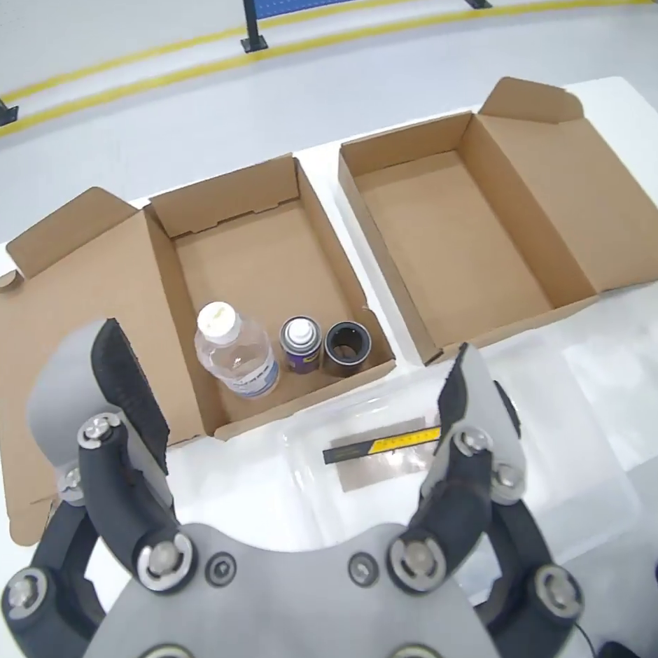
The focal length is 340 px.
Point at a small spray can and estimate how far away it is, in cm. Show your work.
Position in the image: (301, 334)
Endpoints: (281, 345), (320, 345)
Size in the image = 320 - 281 = 39 px
True size: about 4.0 cm
Distance from the camera = focal length * true size / size in the image = 340 * 4.0 / 39 = 34.9 cm
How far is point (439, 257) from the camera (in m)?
0.474
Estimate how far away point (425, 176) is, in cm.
51.8
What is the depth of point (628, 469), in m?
0.379
